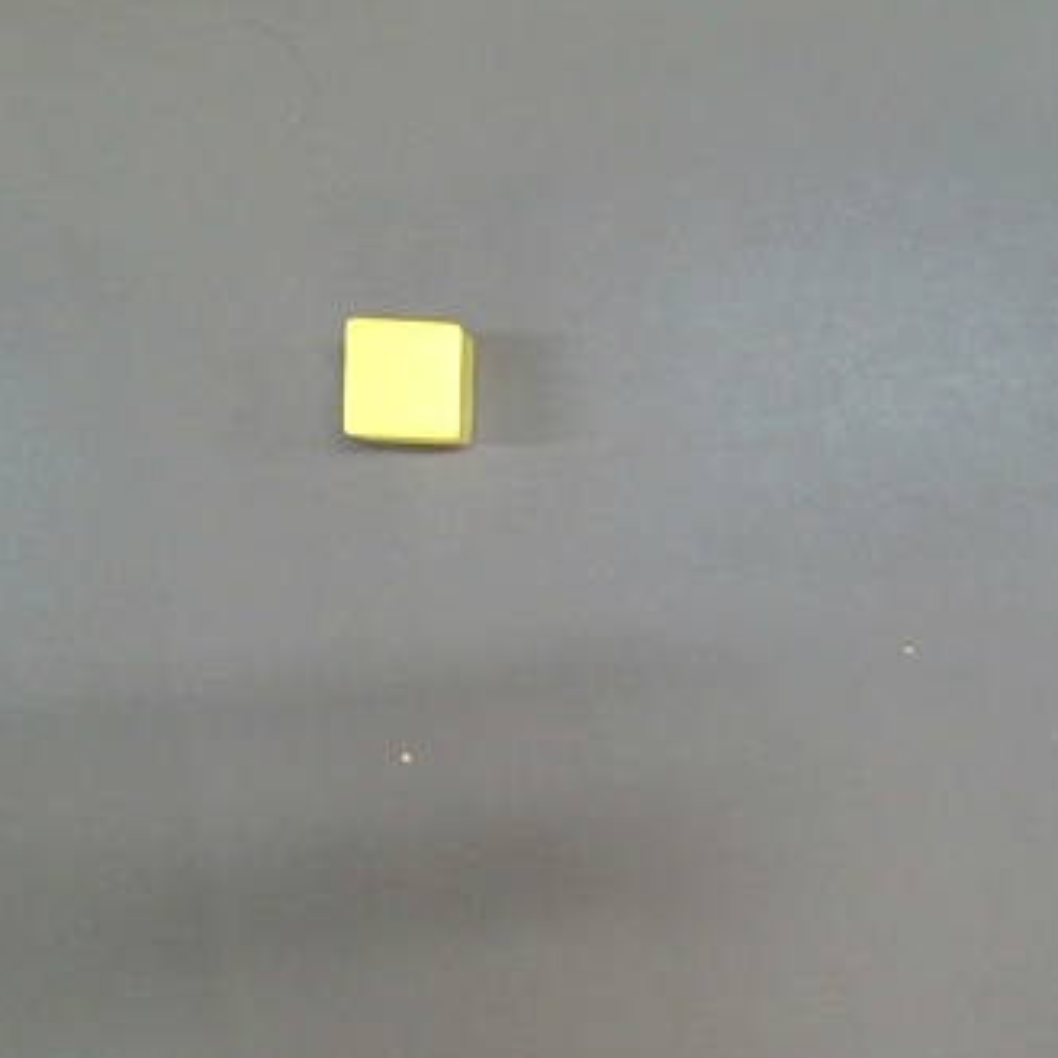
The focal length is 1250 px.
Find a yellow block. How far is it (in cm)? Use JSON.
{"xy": [403, 364], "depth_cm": 52.8}
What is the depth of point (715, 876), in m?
0.608
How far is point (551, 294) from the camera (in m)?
0.573
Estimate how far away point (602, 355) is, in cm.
57.6
